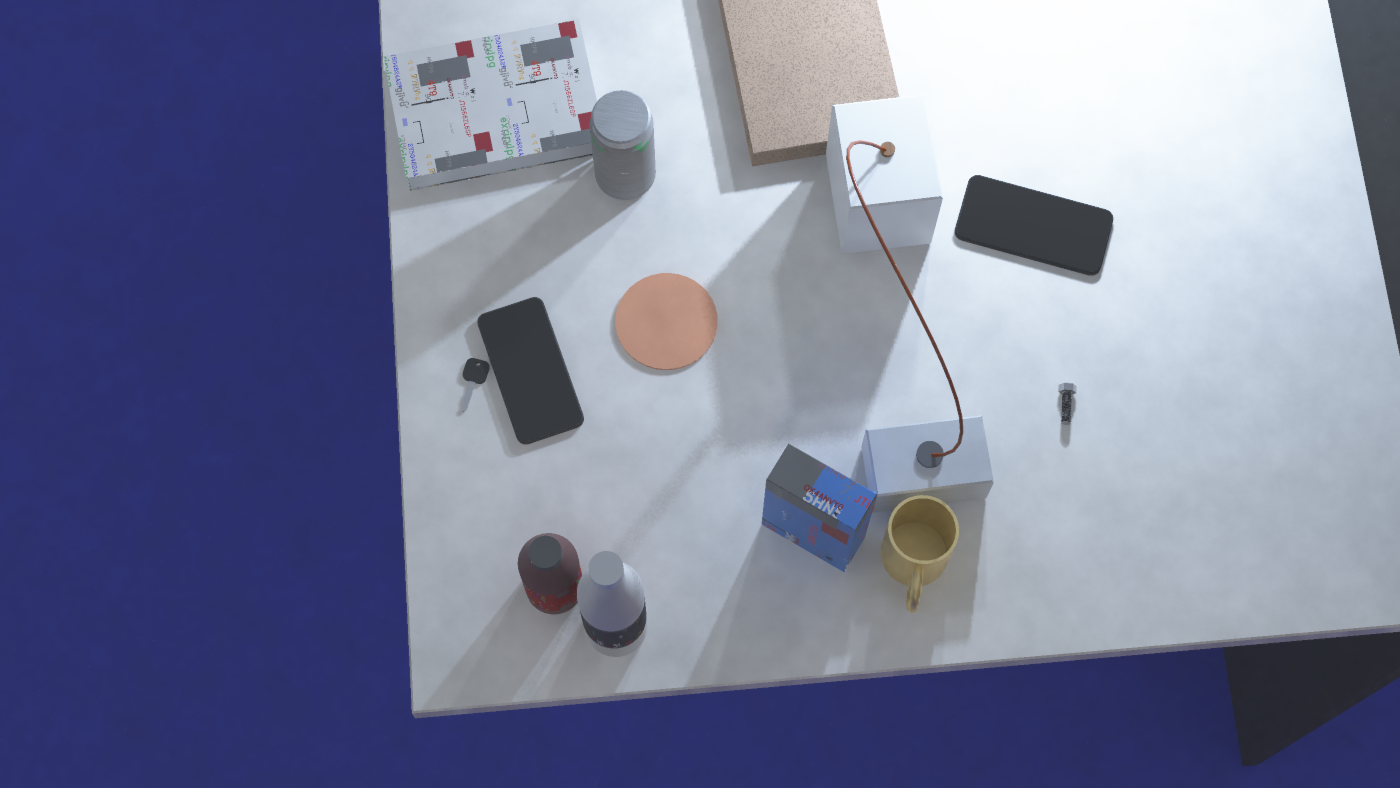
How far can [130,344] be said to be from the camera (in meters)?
3.039

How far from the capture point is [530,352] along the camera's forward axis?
212.8 centimetres

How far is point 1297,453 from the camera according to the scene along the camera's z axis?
2104 mm

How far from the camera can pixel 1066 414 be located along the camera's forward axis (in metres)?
2.104

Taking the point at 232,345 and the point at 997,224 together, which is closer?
the point at 997,224

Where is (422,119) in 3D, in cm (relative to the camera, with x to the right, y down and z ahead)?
(-28.1, -27.8, 218.3)

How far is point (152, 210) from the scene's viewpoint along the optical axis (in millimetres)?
3104

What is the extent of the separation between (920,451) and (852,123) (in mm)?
326

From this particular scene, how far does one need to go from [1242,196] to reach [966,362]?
0.339 meters

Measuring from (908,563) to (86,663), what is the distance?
137.9 cm

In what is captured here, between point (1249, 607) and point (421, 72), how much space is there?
97.9cm

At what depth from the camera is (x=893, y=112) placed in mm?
2091

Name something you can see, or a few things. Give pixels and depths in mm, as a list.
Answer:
- mug (919, 544): 2071 mm
- coaster (666, 321): 2143 mm

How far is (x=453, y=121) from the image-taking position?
218.2cm

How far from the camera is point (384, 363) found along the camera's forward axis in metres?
3.030

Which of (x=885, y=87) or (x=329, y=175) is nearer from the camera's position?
(x=885, y=87)

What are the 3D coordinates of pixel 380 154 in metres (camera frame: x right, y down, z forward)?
(-0.465, -0.348, 3.132)

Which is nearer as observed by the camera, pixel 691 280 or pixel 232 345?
pixel 691 280
